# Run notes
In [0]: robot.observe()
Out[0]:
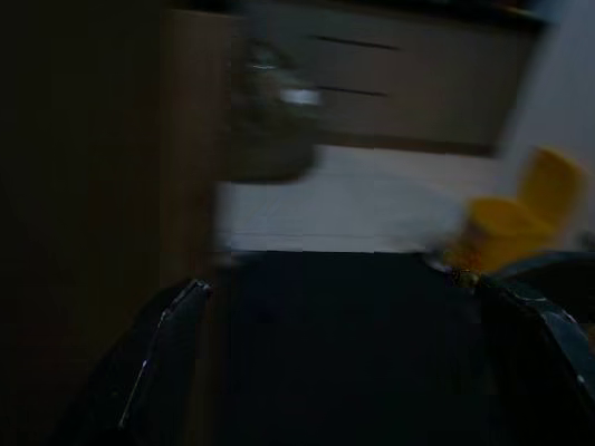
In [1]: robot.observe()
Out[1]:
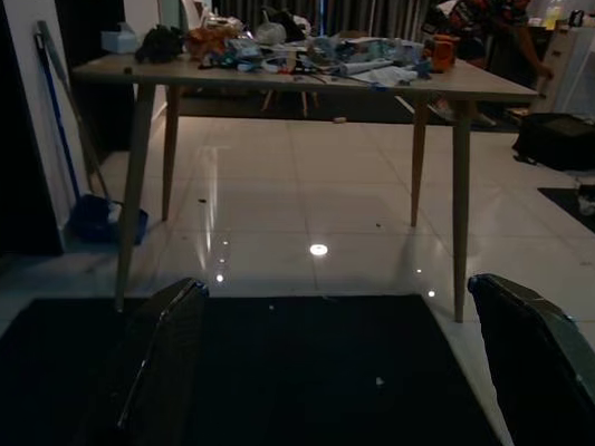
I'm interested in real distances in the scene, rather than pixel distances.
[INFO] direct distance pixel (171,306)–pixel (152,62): 1.249 m
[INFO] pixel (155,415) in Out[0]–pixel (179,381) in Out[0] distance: 0.010 m
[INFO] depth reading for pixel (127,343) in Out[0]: 0.078 m
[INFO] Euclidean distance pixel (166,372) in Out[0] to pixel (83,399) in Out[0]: 0.013 m
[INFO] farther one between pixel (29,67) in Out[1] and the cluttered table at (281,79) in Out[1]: pixel (29,67) in Out[1]
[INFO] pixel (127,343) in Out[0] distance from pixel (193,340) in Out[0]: 0.017 m
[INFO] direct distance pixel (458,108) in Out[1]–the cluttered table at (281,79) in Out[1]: 0.484 m
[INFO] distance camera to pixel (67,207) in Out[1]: 1.650 m
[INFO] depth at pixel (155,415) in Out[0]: 0.073 m
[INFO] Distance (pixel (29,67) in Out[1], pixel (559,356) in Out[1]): 1.648 m
